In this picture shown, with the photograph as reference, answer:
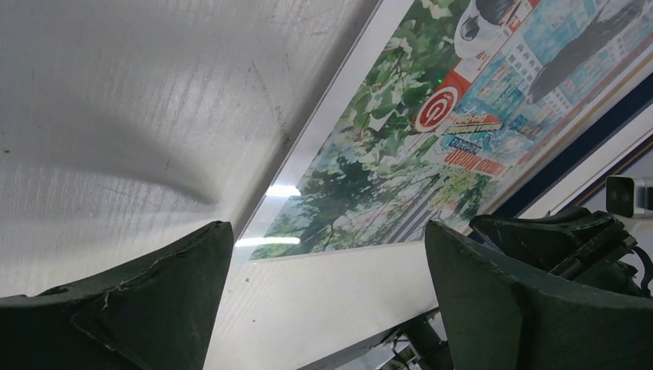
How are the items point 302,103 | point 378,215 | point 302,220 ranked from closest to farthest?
point 302,103 < point 302,220 < point 378,215

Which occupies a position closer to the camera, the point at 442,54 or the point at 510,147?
the point at 442,54

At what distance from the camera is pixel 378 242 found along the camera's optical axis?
1.004 ft

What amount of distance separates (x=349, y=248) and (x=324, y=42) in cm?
18.8

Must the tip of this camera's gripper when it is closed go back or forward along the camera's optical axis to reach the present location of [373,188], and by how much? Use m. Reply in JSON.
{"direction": "forward", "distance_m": 0.077}

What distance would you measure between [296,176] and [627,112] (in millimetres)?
405

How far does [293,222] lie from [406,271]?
27.2cm

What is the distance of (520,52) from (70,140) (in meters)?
0.23

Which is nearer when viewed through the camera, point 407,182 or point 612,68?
point 407,182

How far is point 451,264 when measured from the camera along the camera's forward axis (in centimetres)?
11.7

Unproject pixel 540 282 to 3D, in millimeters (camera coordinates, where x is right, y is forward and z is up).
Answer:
(51, 80, -23)

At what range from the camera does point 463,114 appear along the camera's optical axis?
0.22m

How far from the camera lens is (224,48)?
0.11m

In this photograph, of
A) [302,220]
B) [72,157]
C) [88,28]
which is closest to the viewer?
[88,28]

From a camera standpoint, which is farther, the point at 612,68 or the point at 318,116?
the point at 612,68

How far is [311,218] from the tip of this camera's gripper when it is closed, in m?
0.07

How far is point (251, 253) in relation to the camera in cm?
21.0

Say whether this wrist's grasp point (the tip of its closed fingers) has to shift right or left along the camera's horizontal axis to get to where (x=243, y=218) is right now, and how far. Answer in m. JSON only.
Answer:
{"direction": "left", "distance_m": 0.046}

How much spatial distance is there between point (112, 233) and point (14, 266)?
34 mm

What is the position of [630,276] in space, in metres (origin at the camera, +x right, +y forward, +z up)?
(0.293, 0.323, -0.086)

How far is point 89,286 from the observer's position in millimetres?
75

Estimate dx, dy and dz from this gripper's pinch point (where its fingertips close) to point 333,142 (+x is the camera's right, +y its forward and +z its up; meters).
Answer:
(0.002, 0.023, 0.042)

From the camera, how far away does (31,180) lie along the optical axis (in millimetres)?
108

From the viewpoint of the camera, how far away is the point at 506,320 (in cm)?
8.0

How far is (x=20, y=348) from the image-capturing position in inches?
2.07

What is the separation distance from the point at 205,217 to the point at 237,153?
0.134 feet

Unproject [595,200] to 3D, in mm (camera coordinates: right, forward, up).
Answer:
(544, 680, -26)
